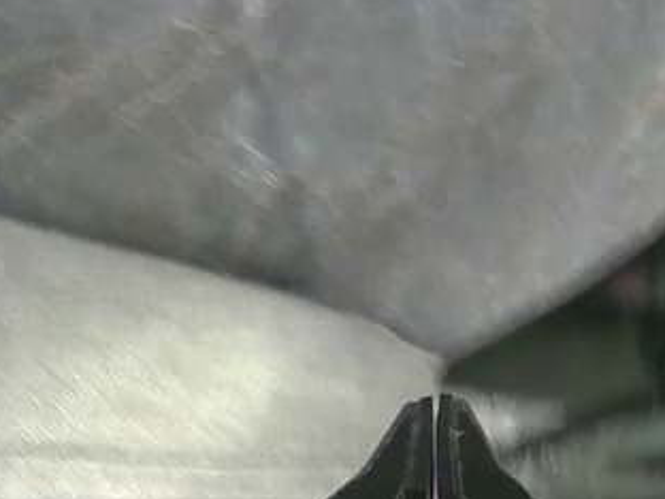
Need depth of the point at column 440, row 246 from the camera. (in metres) I'd say 0.293 m.
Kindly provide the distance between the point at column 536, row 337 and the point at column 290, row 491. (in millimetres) Straight line: 77 mm.
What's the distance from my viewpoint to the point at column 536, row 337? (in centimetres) Its depth is about 22.1 cm.
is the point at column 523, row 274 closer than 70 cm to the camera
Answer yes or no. Yes.
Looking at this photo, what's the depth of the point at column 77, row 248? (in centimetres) That's 18.7 cm.
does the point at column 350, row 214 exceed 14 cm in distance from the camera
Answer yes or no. Yes.
